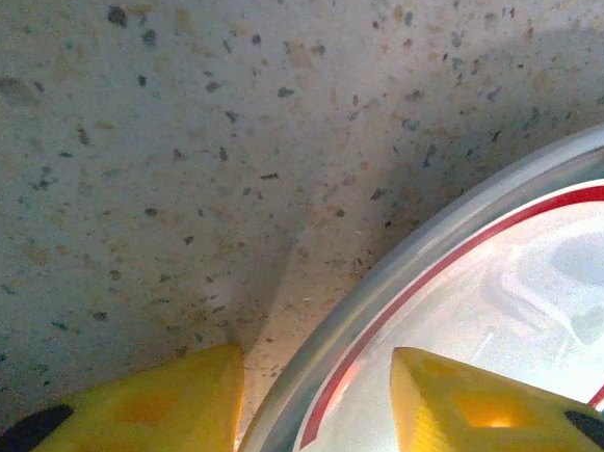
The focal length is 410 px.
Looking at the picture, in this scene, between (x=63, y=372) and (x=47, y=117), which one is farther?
(x=63, y=372)

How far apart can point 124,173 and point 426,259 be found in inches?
2.10

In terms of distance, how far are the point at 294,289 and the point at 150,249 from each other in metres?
0.03

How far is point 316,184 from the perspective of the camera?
0.08 meters

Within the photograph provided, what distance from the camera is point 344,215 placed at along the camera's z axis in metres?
0.08

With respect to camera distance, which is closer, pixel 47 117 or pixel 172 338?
pixel 47 117

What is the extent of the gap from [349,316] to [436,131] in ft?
0.13

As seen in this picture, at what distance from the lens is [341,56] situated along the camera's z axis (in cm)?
6.7

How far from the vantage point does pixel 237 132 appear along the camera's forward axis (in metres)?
0.07

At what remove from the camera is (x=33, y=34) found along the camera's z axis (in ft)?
0.17

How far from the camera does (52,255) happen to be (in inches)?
2.62

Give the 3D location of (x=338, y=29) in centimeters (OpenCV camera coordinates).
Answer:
(0.6, -3.2, 6.5)

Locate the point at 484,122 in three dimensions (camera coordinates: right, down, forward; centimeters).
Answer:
(3.9, -2.2, 8.4)

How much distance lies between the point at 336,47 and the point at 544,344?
115 mm

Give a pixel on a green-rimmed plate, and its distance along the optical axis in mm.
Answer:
(519, 284), 104 mm

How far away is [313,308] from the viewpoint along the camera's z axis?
9.3cm

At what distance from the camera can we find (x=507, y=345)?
0.12 metres
